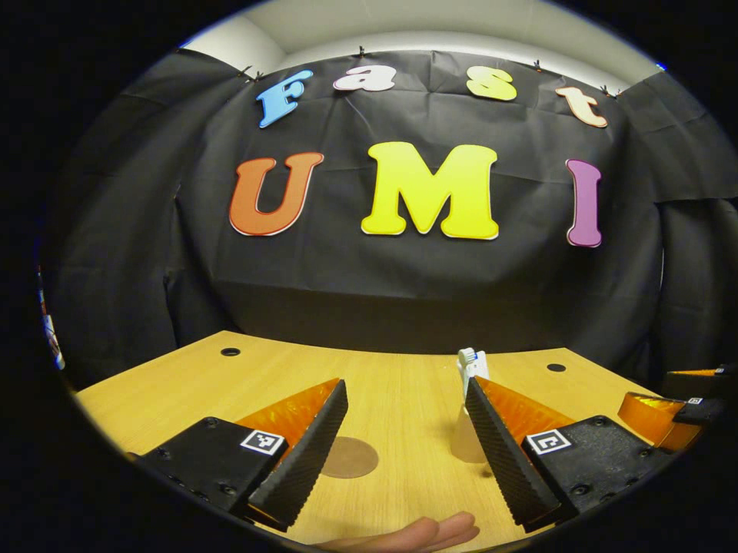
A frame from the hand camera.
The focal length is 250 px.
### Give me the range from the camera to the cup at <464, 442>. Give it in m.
about 0.204 m

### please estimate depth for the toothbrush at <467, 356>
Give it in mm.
about 232 mm

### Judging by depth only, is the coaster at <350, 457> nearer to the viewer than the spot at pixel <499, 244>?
yes

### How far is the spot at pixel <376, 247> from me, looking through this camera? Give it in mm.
about 583 mm

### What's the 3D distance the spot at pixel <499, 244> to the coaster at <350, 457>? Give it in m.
about 0.585 m

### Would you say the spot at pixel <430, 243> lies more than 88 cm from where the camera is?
no

